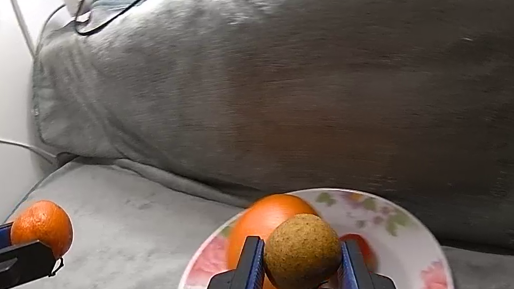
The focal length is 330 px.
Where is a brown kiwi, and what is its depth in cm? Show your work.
Location: (302, 250)
Opposite edges: (270, 279), (332, 228)
Size in the image = √((332 - 270)² + (279 - 228)²) = 80 px
True size ≈ 2.8 cm
Distance from the camera = focal length · true size / size in the image = 330 · 2.8 / 80 = 11.5 cm
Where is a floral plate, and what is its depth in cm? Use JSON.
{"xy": [409, 255], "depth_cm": 20.6}
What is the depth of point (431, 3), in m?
0.14
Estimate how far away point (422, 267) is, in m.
0.19
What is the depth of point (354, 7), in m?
0.16
